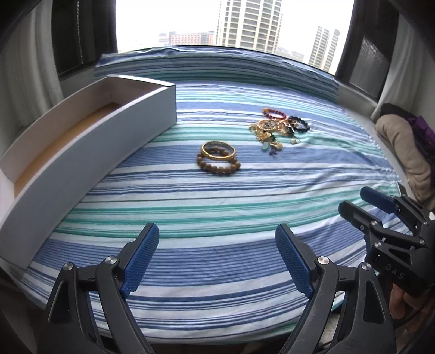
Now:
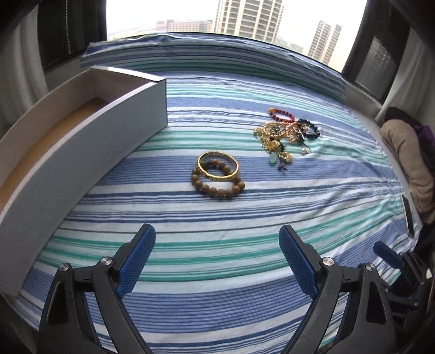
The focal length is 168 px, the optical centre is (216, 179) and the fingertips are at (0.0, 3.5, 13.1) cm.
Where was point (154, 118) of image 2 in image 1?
[166, 116]
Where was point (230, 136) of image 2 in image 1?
[230, 130]
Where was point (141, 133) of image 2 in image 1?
[154, 128]
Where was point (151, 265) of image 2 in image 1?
[162, 225]
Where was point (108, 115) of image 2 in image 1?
[125, 113]
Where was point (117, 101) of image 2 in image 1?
[134, 102]
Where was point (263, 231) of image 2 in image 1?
[256, 200]
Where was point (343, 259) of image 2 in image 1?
[334, 229]
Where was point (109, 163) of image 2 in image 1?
[129, 150]
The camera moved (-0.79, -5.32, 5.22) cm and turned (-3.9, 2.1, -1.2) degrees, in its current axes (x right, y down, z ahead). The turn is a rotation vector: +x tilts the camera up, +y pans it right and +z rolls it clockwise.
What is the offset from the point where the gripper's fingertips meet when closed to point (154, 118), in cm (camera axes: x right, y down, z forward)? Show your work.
Same point in image 1: (166, 116)
Lens distortion: too large to triangulate
Depth ≈ 25.6 cm
Right of the camera ≈ -10.4 cm
Down from the camera ≈ -10.3 cm
From the fingertips = (right, down, depth) - fingertips = (-10.4, -10.3, 25.6) - (0.0, 3.5, 13.1) = (-10.4, -13.8, 12.5) cm
If I closed now, would that point be between the fingertips? no
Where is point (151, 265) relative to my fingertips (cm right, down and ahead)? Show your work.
Same point in image 1: (162, 225)
Lens distortion: too large to triangulate
Depth ≈ 16.5 cm
Right of the camera ≈ -7.4 cm
Down from the camera ≈ 9.9 cm
From the fingertips = (right, down, depth) - fingertips = (-7.4, 9.9, 16.5) - (0.0, 3.5, 13.1) = (-7.4, 6.4, 3.4) cm
If I closed now, would that point be between the fingertips? no
